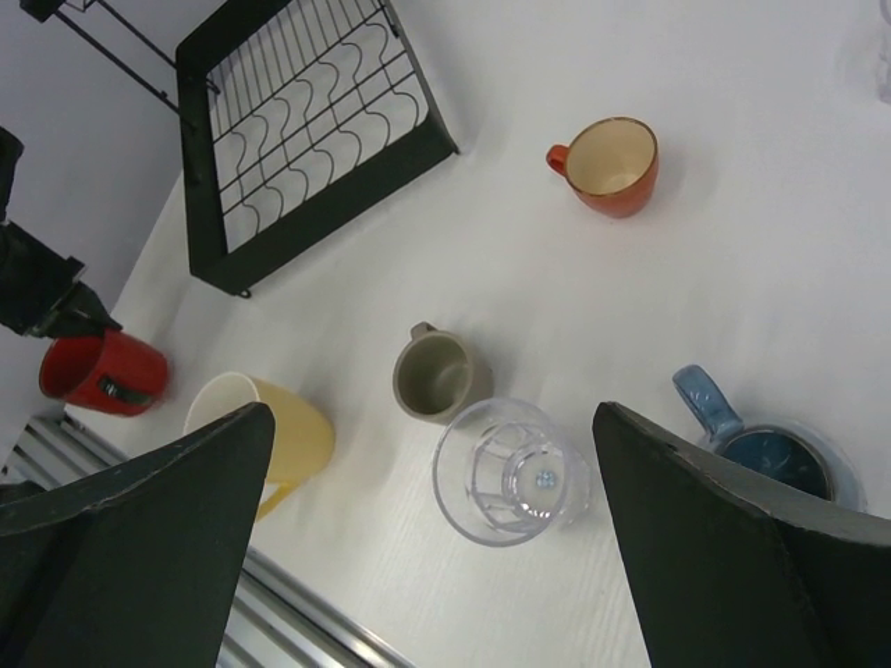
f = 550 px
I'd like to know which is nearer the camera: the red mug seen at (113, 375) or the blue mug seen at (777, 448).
The blue mug.
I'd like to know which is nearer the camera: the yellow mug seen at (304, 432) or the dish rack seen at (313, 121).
The yellow mug.
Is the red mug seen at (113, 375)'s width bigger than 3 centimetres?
Yes.
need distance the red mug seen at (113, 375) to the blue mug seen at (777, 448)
21.7 inches.
